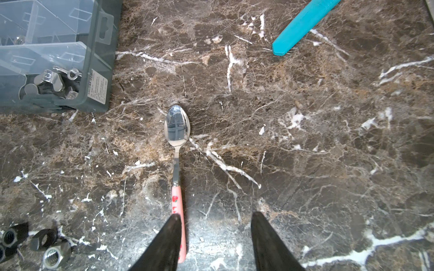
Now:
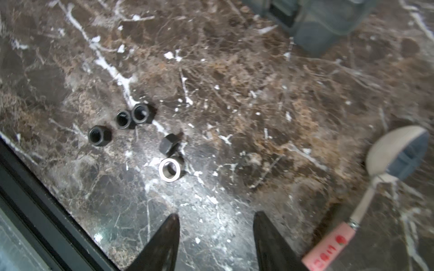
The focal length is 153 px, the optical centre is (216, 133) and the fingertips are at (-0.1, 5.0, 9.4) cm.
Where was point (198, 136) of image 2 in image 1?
[67, 214]
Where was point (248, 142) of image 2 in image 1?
[102, 188]
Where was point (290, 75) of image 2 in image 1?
[102, 129]
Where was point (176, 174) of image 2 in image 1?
[59, 257]
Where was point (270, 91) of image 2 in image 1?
[96, 147]
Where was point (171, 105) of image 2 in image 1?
[37, 210]
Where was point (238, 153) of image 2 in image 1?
[100, 200]
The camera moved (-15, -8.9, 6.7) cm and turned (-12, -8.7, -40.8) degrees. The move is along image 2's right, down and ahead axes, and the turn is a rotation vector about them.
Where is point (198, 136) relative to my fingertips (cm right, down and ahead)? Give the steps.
Same point in image 1: (67, 214)
Lens distortion: small
With the camera's turn undone = (67, 214) rotated by (12, 8.7, 40.8) degrees = (104, 81)
Shift in x = 104 - 198 = -94 px
Pixels from centre = 104 - 216 = -112 px
Depth = (focal length · move right - pixels from centre · move ahead) / shift = (153 · (-15) - (-112) · 6.7) / (-94) = (-2295 - (-750.4)) / (-94) = -1544.6 / (-94) = 16.4 cm
Right of the camera = (x - centre x) · depth / focal length = (198 - 216) · 16.4 / 153 = -1.9 cm
Down from the camera = (y - centre y) · depth / focal length = (136 - 133) · 16.4 / 153 = 0.3 cm
Offset = (right, down, depth) - fingertips = (-1.9, 0.3, 16.4) - (-0.1, 5.0, 9.4) = (-1.8, -4.7, 7.0) cm
Between the fingers? no
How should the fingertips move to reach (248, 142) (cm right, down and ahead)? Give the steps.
Same point in image 1: (102, 188)
Lens distortion: small
With the camera's turn undone = (102, 188) rotated by (12, 8.7, 40.8) degrees = (136, 82)
Shift in x = 136 - 248 = -112 px
Pixels from centre = 136 - 216 = -80 px
Depth = (focal length · move right - pixels from centre · move ahead) / shift = (153 · (-15) - (-80) · 6.7) / (-112) = (-2295 - (-536)) / (-112) = -1759 / (-112) = 15.7 cm
Right of the camera = (x - centre x) · depth / focal length = (248 - 216) · 15.7 / 153 = 3.3 cm
Down from the camera = (y - centre y) · depth / focal length = (142 - 133) · 15.7 / 153 = 0.9 cm
Offset = (right, down, depth) - fingertips = (3.3, 0.9, 15.7) - (-0.1, 5.0, 9.4) = (3.4, -4.1, 6.3) cm
Between the fingers? no
